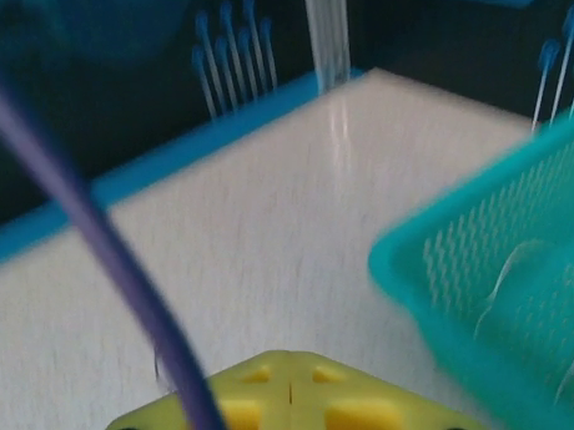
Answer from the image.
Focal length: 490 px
[request] Give me the range from the camera to point 448,256. (in centimeters) Number only.
[reply] 32.8
[request] Estimate the camera's range to point 60,86. (in centimeters) Number only.
[reply] 53.8
[request] Tell me how far into the scene point 15,396 sits, measured from the camera. (in centimeters) Number only.
[reply] 37.8
[request] I need to know: is point 530,110 nearer the camera than point 572,298 is?
[reply] nope
[request] What's the camera depth reading for point 529,92? (in centimeters) Number only.
[reply] 53.6
